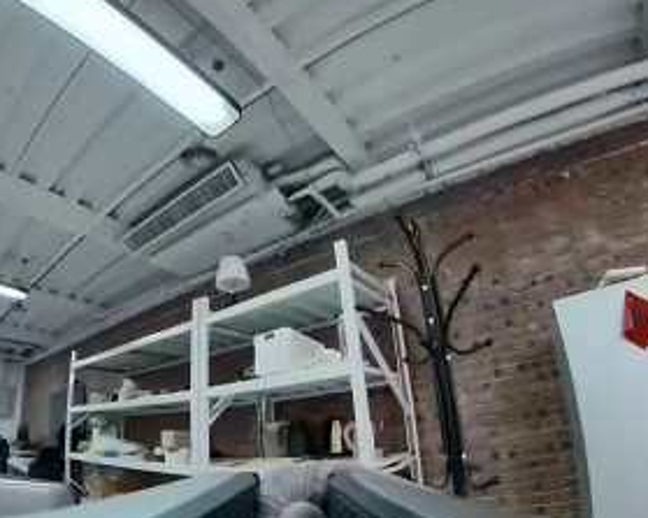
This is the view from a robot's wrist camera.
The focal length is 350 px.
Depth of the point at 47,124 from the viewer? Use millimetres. 1691 millimetres.
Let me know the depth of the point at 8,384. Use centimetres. 468.8 centimetres.
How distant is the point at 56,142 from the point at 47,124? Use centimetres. 15.9 centimetres.
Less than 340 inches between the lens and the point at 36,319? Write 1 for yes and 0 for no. 1
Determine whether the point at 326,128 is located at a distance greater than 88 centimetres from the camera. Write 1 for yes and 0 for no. 1
